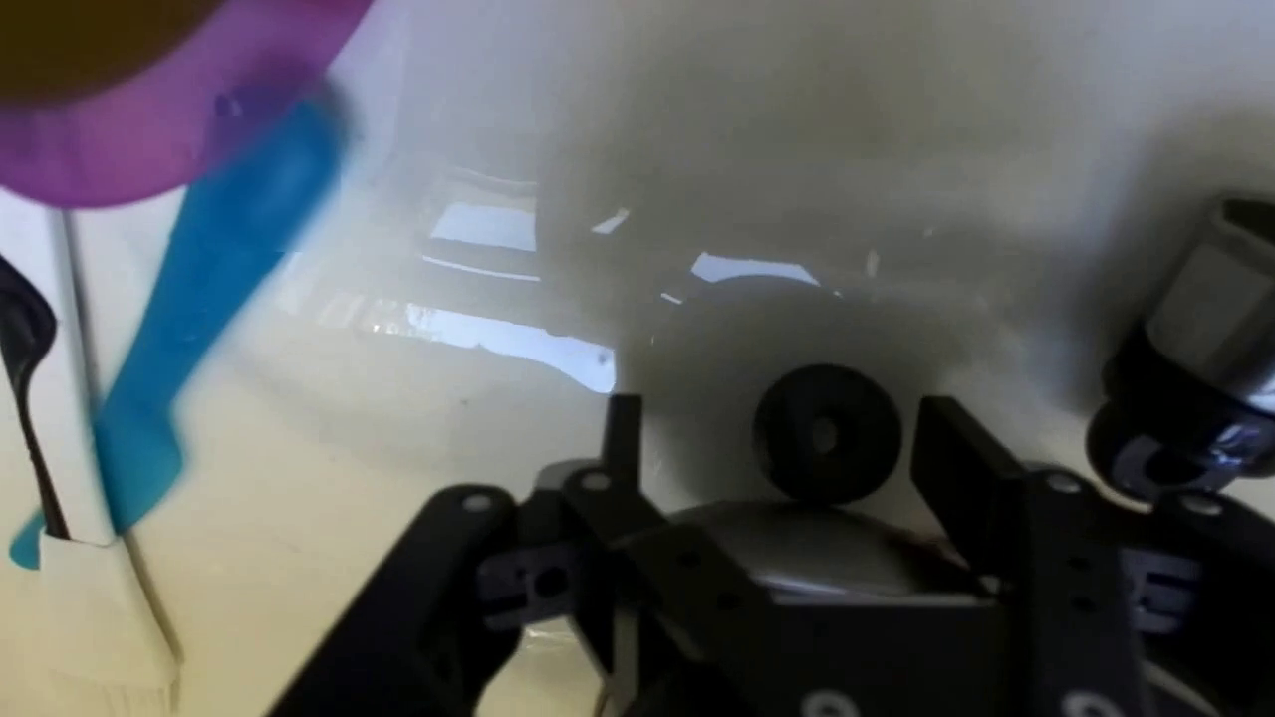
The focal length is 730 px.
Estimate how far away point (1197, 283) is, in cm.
13.1
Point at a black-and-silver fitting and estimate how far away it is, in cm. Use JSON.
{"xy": [1205, 358], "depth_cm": 13.3}
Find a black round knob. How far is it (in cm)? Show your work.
Position in the image: (847, 439)
Opposite edges: (754, 434), (901, 434)
Span in pixels = 901 − 754 = 147 px
Actual span ≈ 3.3 cm
Distance = focal length × actual span / span in pixels = 730 × 3.3 / 147 = 16.4 cm
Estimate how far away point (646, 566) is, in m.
0.09
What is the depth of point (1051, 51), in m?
0.13
